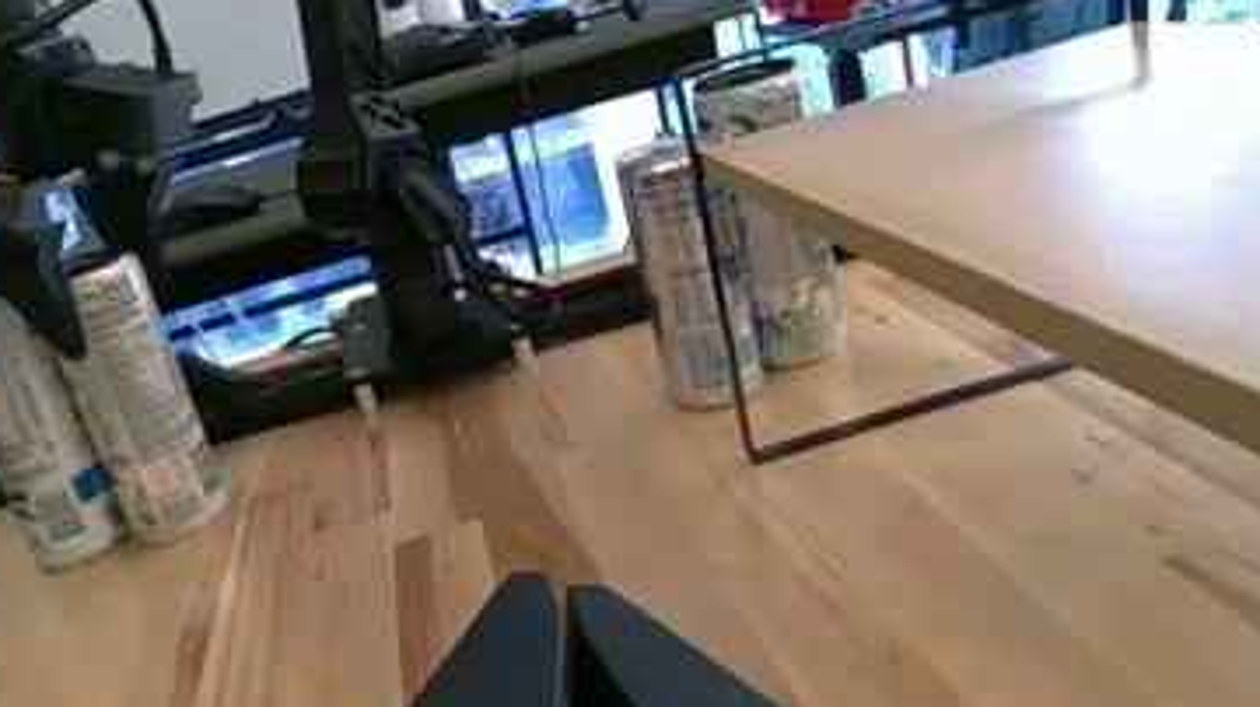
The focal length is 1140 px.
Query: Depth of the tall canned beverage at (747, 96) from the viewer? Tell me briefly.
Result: Approximately 563 millimetres.
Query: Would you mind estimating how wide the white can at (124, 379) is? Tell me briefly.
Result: Something like 55 millimetres.
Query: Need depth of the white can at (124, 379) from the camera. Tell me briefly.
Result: It's about 601 millimetres away.
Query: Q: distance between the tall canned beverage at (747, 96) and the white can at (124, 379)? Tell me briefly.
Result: 352 millimetres or so.
